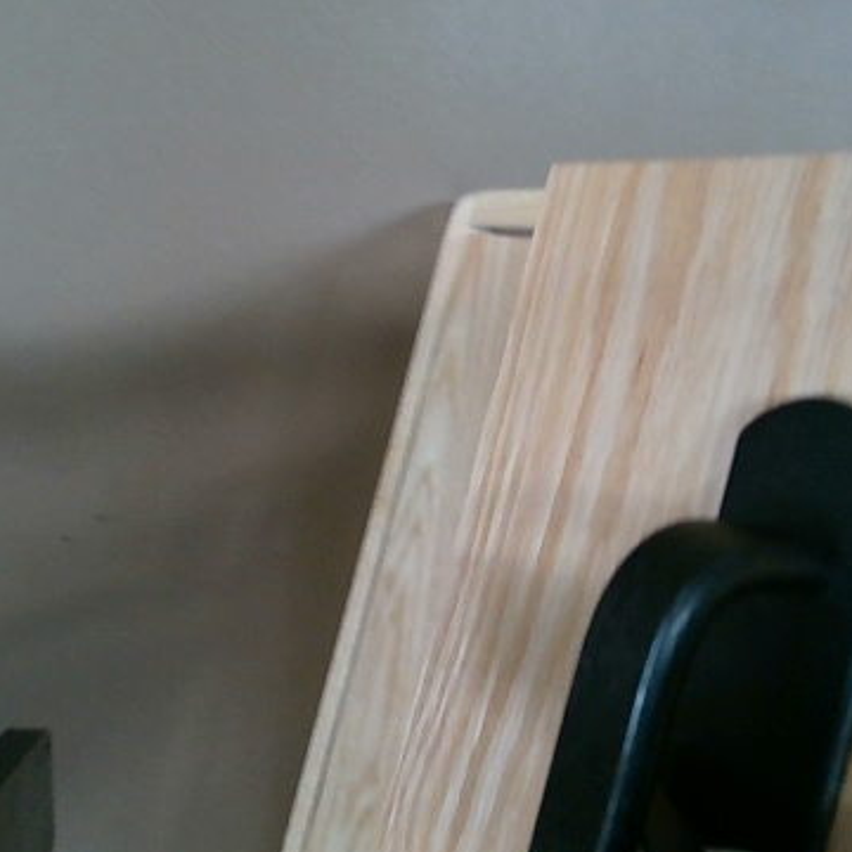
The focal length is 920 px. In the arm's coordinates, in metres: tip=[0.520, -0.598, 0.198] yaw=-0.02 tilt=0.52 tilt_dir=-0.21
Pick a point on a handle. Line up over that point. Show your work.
Handle: at (635, 753)
Spot straight below the gripper: (76, 436)
Gap right in the image ≈ 0.023 m
Gap up in the image ≈ 0.015 m (measured in the arm's xy plane; from this camera angle, the point appears below the landing spot)
Image right, in the arm's axes = (cos(yaw), sin(yaw)) = (cos(-0.02), sin(-0.02)) = (1.000, -0.020)
Image up, in the arm's axes = (-sin(yaw), cos(yaw)) = (0.020, 1.000)
Move = gap right × image right + gap up × image up = 0.023 × (1.000, -0.020) + 0.015 × (0.020, 1.000) = (0.023, 0.015) m
Target = tip + move = (0.520, -0.598) + (0.023, 0.015) = (0.543, -0.583) m
Length of the move = √(0.023² + 0.015²) = 0.027 m
Lined up before the move (within 0.02 m)? 0.027 ≥ 0.02, so no
